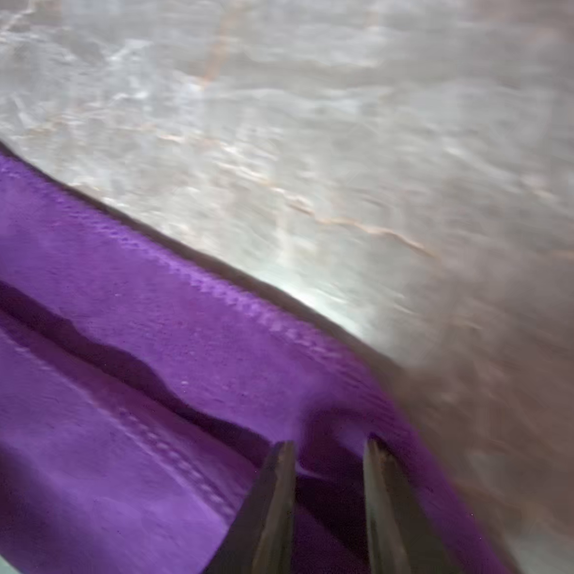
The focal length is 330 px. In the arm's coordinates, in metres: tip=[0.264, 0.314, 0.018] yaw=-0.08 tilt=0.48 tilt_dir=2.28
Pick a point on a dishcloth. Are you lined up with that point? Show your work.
Dishcloth: pixel (88, 391)
Where the gripper would land: (332, 452)
Error right in the picture ≈ -0.092 m
Error up in the picture ≈ 0.006 m
Picture right, in the arm's axes = (cos(yaw), sin(yaw)) = (cos(-0.08), sin(-0.08)) = (0.997, -0.080)
Picture up, in the arm's axes = (-sin(yaw), cos(yaw)) = (0.080, 0.997)
Move = error right × picture right + error up × picture up = -0.092 × (0.997, -0.080) + 0.006 × (0.080, 0.997) = (-0.091, 0.013) m
Target = tip + move = (0.264, 0.314) + (-0.091, 0.013) = (0.173, 0.327) m
Length of the move = √((-0.091)² + 0.013²) = 0.092 m
Lined up (within 0.02 m)? 0.092 ≥ 0.02, so no
